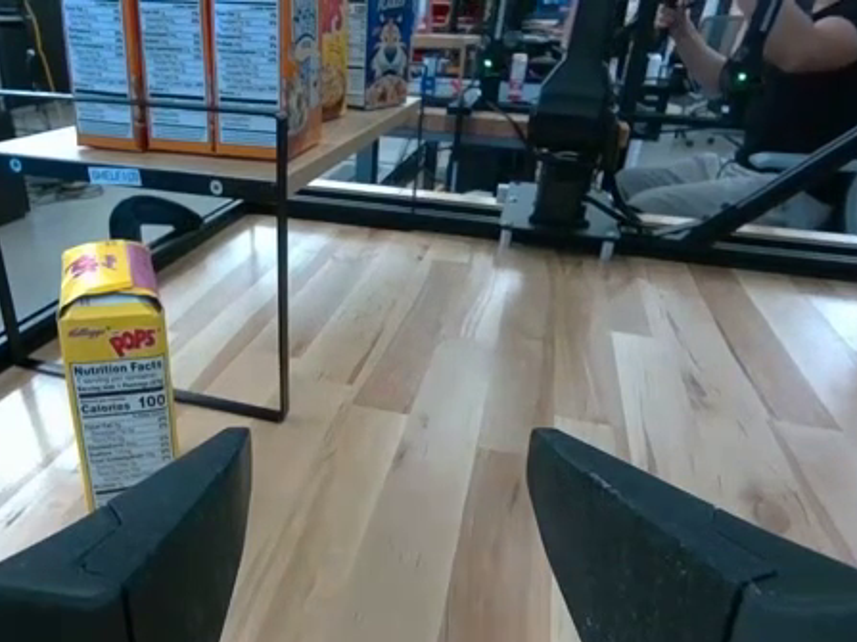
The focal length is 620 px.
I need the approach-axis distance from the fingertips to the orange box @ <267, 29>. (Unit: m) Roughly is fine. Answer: 0.26 m
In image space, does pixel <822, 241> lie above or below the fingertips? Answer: above
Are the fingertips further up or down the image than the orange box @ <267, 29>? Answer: down
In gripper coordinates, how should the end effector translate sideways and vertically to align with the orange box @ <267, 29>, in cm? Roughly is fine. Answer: left: 5 cm and up: 10 cm
